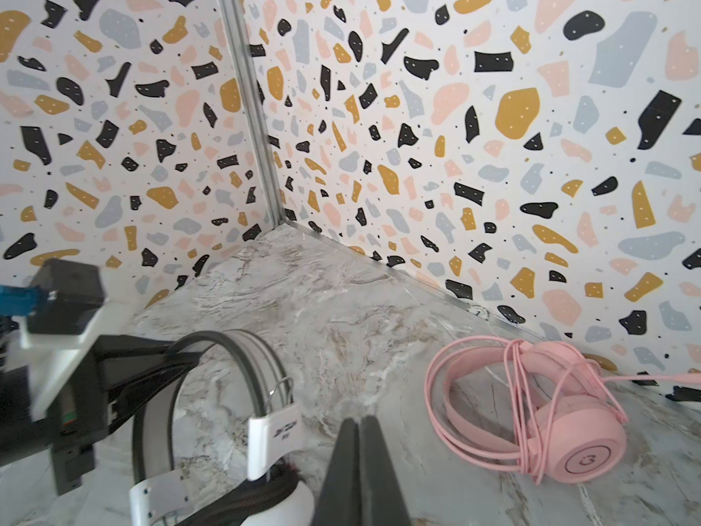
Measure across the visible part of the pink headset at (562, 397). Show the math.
Actual size: about 14.1 cm
Edge pixels: (546, 472), (574, 347)
Size in pixels = sqrt((574 - 546)^2 + (472 - 347)^2) = 128 px
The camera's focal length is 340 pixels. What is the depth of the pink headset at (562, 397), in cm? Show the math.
Depth = focal length * actual size / size in pixels = 340 * 14.1 / 128 = 37.5 cm
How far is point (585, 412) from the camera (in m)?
0.368
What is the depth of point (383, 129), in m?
0.611
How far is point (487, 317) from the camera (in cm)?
62.9
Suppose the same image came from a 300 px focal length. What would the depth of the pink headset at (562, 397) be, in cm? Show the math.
Depth = focal length * actual size / size in pixels = 300 * 14.1 / 128 = 33.0 cm
